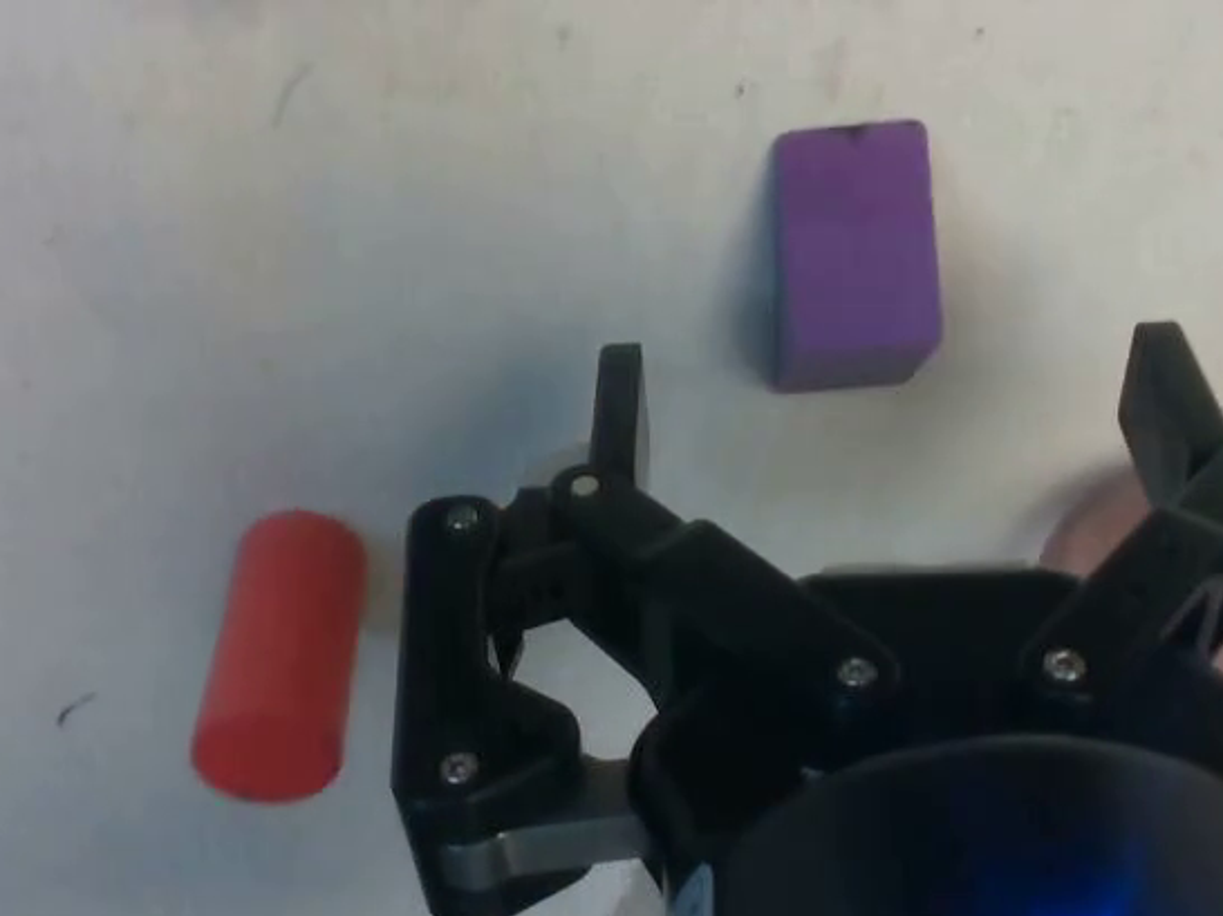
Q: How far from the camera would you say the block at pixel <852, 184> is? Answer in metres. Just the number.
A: 0.254
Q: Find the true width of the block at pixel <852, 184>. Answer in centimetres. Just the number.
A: 2.8
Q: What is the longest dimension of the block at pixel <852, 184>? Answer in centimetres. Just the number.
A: 5.2
